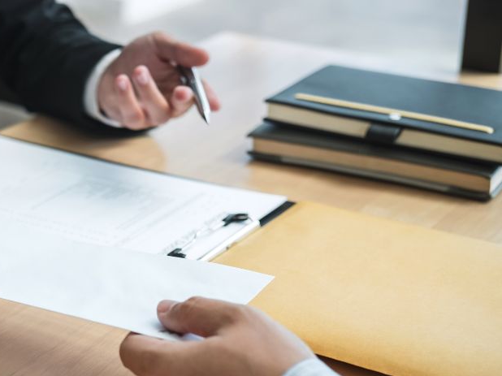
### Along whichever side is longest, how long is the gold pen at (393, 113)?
about 13.0 cm

